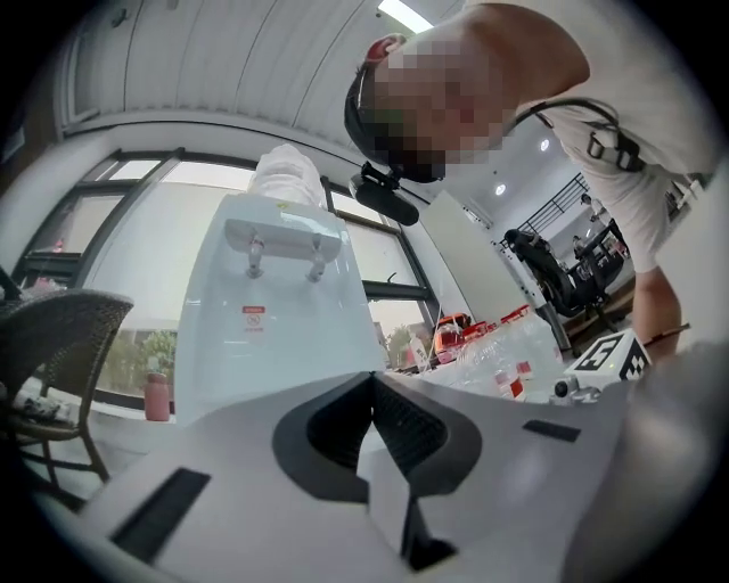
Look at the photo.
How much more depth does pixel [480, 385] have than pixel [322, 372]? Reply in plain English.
It's 32.2 cm deeper.
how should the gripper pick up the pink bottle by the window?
Grip it around the body with gentle, even force and keep it upright.
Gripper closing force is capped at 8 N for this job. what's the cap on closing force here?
8 N
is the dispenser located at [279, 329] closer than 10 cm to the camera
No.
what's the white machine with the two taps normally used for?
It's for dispensing drinking water.
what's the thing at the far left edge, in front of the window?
a dark woven chair
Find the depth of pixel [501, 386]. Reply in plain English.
50.8 cm from the camera.
